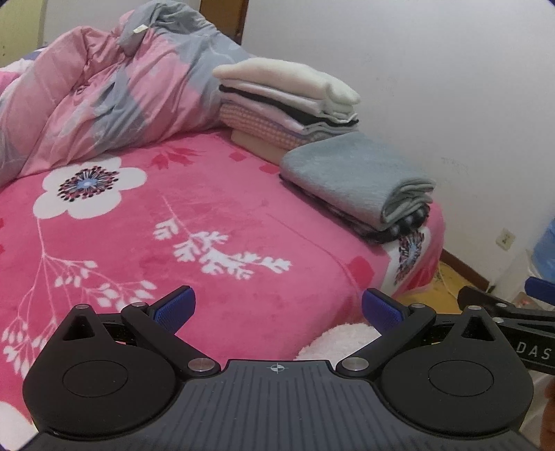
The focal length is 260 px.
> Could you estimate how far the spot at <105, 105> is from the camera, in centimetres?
44.1
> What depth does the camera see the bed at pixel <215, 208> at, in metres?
0.392
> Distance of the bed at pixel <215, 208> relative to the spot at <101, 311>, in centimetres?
23.1
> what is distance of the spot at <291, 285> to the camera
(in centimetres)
29.6
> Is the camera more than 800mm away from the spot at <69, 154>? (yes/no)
no
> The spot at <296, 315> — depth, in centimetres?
27.0
